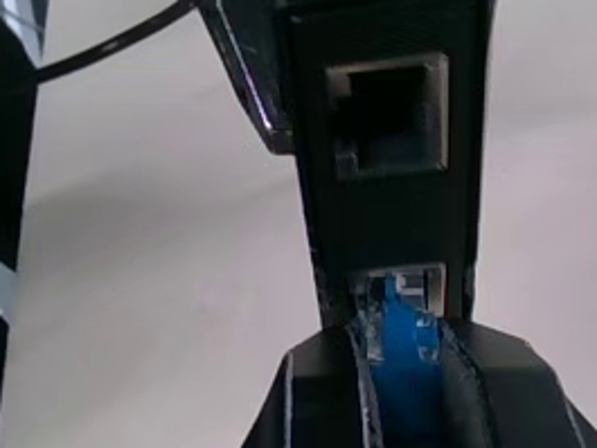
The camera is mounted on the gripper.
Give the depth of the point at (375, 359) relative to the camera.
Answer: 3.4 in
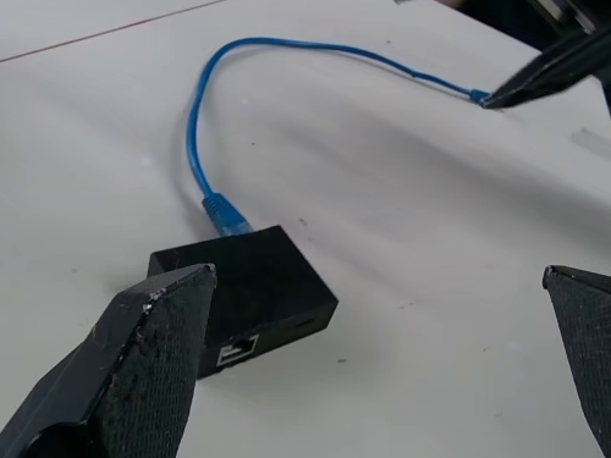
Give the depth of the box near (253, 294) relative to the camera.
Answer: 6.4 in
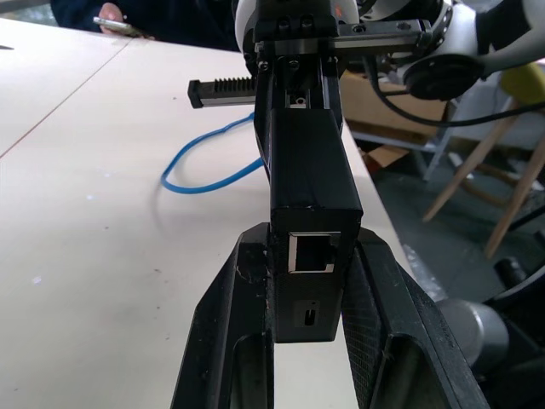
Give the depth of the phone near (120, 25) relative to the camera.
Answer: 24.8 in
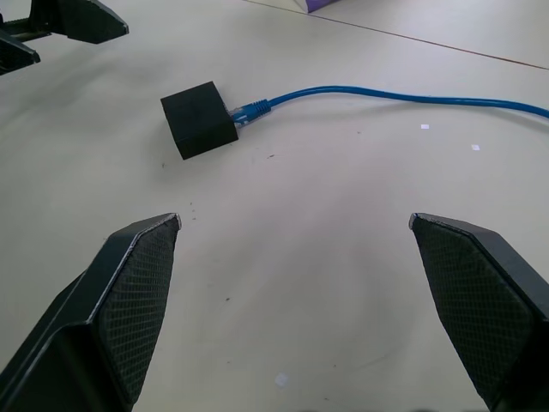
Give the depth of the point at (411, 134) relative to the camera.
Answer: 8.5 in
